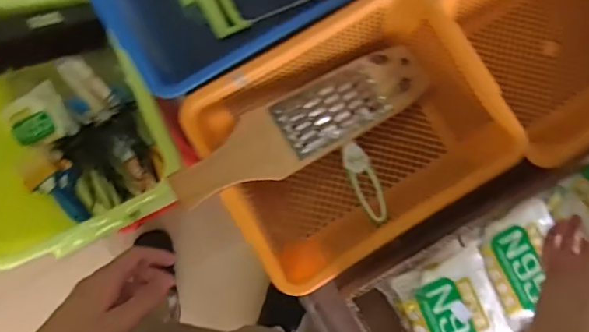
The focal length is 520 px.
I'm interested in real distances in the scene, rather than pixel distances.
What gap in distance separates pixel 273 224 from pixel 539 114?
0.465 meters

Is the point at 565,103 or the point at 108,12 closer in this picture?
the point at 108,12

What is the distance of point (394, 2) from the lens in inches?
26.88

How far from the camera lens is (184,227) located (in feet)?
5.051

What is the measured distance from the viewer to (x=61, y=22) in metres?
1.112

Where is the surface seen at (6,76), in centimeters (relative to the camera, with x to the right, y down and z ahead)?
(-59.4, -18.5, 110.9)

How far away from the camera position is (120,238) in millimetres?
1503

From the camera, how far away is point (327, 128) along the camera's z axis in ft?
2.226

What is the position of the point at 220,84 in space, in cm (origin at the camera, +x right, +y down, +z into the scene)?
(-9.4, -10.5, 67.1)

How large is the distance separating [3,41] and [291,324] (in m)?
0.965

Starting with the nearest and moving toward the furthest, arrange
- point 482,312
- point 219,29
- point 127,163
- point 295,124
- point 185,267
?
point 482,312 < point 295,124 < point 219,29 < point 127,163 < point 185,267

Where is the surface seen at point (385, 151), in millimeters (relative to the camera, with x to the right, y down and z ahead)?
(143, -23, 797)

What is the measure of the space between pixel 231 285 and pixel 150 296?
42.44 inches

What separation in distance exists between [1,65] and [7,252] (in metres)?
0.414

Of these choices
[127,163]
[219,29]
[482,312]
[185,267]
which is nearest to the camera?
[482,312]

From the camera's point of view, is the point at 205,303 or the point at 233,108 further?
the point at 205,303

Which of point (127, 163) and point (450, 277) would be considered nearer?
point (450, 277)

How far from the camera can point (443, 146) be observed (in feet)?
2.540

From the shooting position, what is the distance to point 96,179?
1.185 meters

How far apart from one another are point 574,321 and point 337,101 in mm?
378

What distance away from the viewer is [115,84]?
1.176 m

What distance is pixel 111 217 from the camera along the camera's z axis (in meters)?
0.944

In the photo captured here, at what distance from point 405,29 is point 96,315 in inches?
20.52
